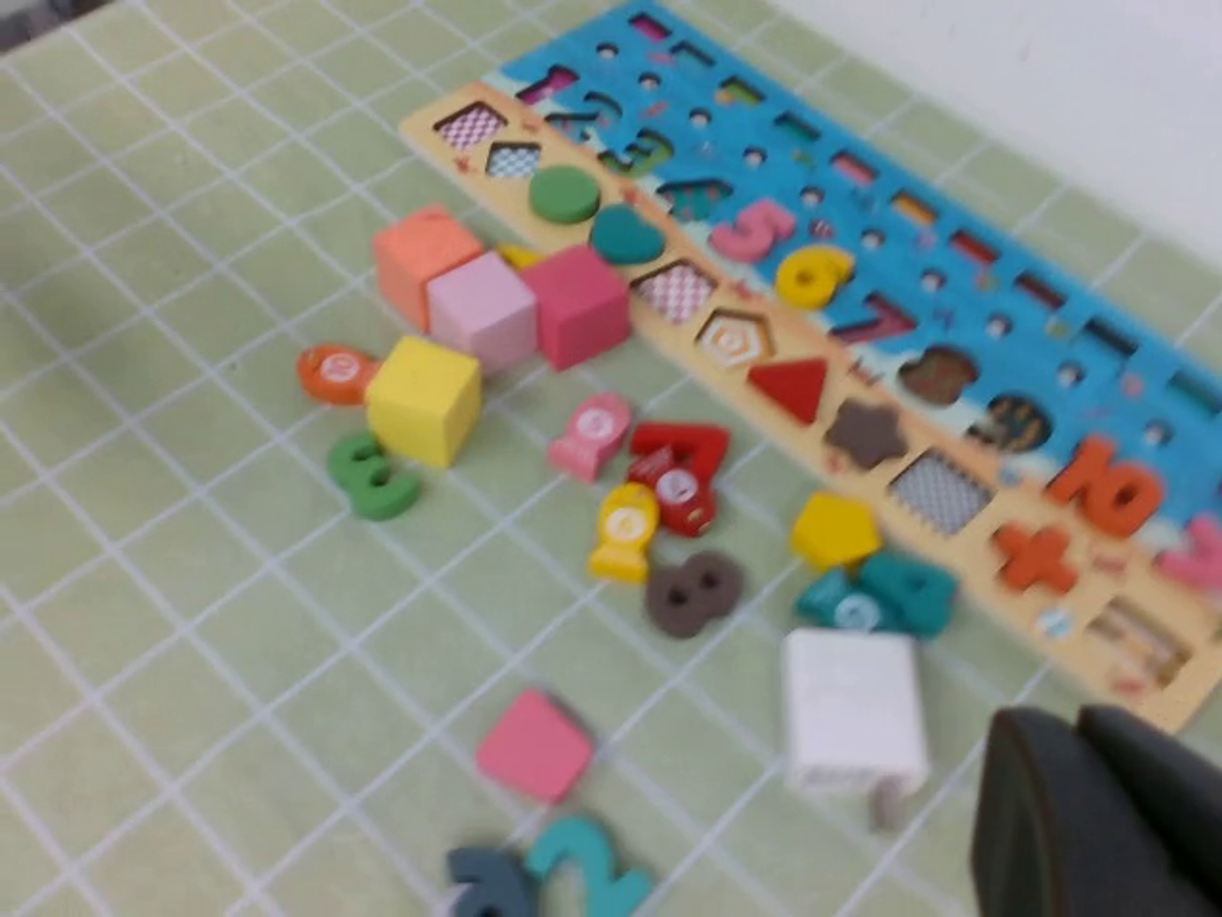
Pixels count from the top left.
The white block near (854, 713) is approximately 4.7 centimeters in width.
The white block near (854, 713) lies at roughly 40.4 centimeters from the camera.
